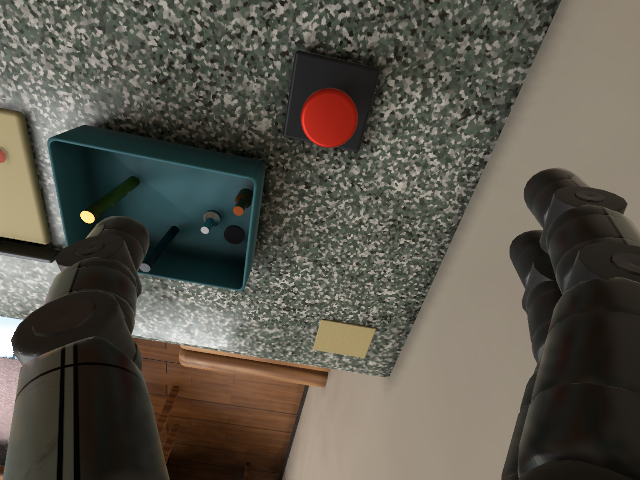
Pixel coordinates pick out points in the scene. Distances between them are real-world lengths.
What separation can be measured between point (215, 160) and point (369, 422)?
0.57 m

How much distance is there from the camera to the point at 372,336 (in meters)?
0.57

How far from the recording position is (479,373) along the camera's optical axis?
0.36 m

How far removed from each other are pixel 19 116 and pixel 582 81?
0.57m

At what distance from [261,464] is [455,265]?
2305 mm

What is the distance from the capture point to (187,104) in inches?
15.84

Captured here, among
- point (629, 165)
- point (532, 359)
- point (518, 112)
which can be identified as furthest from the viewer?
point (518, 112)

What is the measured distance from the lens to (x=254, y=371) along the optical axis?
1.22 metres

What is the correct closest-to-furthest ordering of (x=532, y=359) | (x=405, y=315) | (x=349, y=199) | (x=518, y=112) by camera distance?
1. (x=532, y=359)
2. (x=518, y=112)
3. (x=349, y=199)
4. (x=405, y=315)

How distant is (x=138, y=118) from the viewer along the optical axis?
0.41 meters

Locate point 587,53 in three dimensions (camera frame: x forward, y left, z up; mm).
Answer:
(297, -223, 156)

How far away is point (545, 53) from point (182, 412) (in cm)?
221.8

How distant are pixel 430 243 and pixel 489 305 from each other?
0.446ft

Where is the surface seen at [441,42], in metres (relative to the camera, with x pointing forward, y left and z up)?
(0.365, -0.125, 0.203)

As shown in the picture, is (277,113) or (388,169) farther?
(388,169)

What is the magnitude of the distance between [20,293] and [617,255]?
0.71 meters

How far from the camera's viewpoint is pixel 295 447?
5.860ft

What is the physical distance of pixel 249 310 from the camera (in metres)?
0.56

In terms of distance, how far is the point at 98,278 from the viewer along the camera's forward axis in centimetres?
9.3

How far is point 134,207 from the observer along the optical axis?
46.5cm

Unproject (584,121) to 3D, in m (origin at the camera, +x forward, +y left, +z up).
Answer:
(0.286, -0.213, 0.095)

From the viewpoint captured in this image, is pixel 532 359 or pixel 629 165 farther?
pixel 532 359

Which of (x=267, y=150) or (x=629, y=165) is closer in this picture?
(x=629, y=165)
